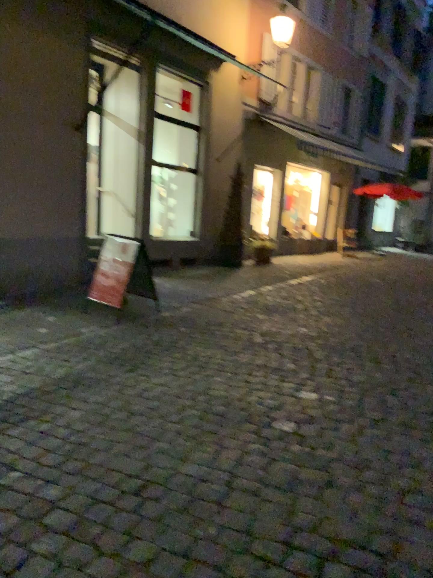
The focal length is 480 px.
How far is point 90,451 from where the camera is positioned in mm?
2717

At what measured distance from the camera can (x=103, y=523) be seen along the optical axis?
2.09 meters

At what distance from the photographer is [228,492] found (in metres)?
2.30

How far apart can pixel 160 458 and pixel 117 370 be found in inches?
61.5

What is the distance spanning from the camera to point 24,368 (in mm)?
4148

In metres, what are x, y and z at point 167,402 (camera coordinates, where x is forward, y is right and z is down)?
(3.41, -0.35, 0.85)

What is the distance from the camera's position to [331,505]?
7.12ft

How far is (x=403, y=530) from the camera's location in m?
1.99

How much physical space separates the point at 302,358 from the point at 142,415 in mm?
1740

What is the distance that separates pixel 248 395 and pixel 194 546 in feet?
5.39

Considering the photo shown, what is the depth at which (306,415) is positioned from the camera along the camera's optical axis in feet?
10.4

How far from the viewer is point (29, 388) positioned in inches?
146

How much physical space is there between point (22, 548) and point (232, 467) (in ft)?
3.45

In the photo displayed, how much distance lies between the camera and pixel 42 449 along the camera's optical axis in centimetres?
276

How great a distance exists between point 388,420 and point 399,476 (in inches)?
27.3

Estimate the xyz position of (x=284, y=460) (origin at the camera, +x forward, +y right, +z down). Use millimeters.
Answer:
(2584, 370, 959)

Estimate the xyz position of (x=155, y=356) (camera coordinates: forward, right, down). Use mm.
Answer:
(4434, -556, 685)
